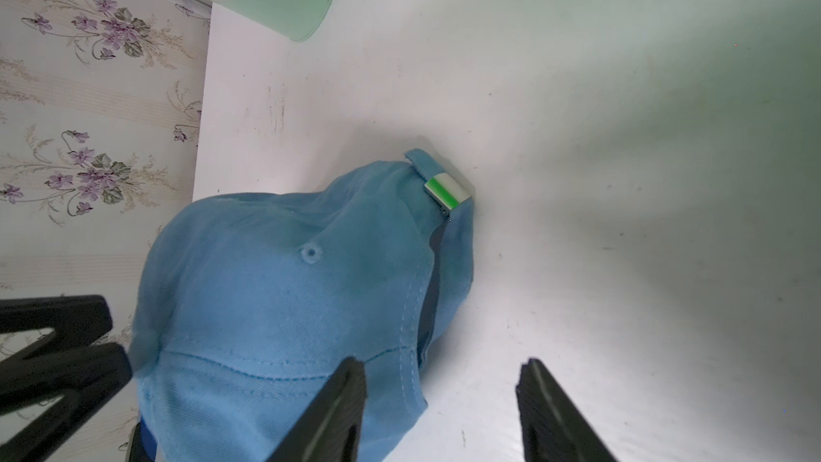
**How far does the TCP still need to travel forward to reach the level of the blue cap located at [282, 283]?**
28 mm

**to point at the blue cap located at [282, 283] how must the gripper move in left right and up down**
56 mm to the left, 7 mm up

